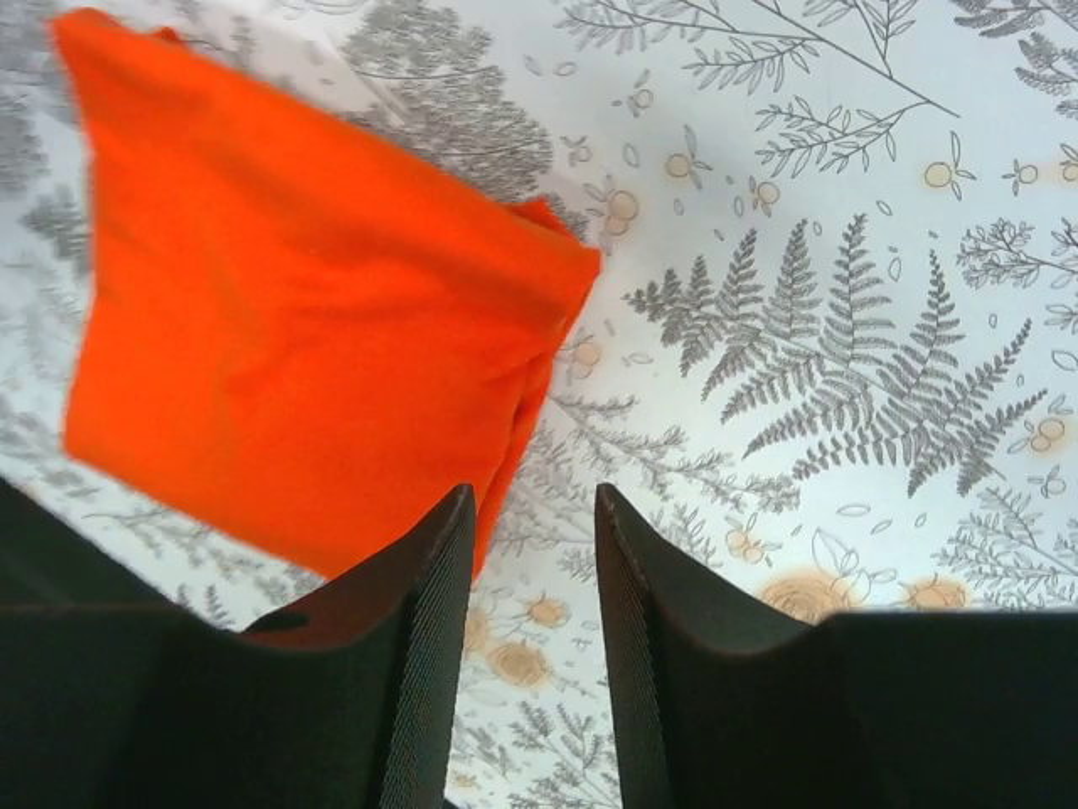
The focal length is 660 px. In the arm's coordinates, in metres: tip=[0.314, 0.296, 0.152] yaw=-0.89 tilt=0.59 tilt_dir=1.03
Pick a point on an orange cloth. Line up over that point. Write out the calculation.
Orange cloth: pixel (327, 329)
Where the gripper would land: (609, 358)
Offset right in the picture ≈ -0.109 m
Offset up in the picture ≈ 0.012 m
Picture right, in the arm's axes = (cos(yaw), sin(yaw)) = (cos(-0.89), sin(-0.89)) = (0.629, -0.777)
Picture up, in the arm's axes = (-sin(yaw), cos(yaw)) = (0.777, 0.629)
Move = offset right × picture right + offset up × picture up = -0.109 × (0.629, -0.777) + 0.012 × (0.777, 0.629) = (-0.059, 0.092) m
Goal = tip + move = (0.314, 0.296) + (-0.059, 0.092) = (0.255, 0.388) m
Length of the move = √((-0.059)² + 0.092²) = 0.109 m
Lined up already (within 0.02 m)? 0.109 ≥ 0.02, so no
